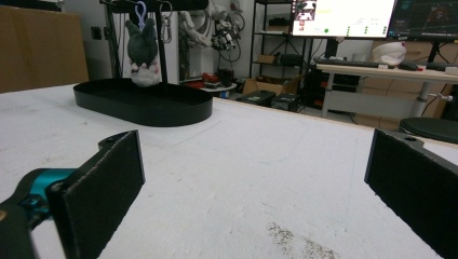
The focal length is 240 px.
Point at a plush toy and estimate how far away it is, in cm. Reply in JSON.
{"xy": [142, 45], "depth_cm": 44.6}
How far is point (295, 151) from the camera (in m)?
0.299
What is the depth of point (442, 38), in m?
1.357
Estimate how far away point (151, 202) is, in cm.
19.9
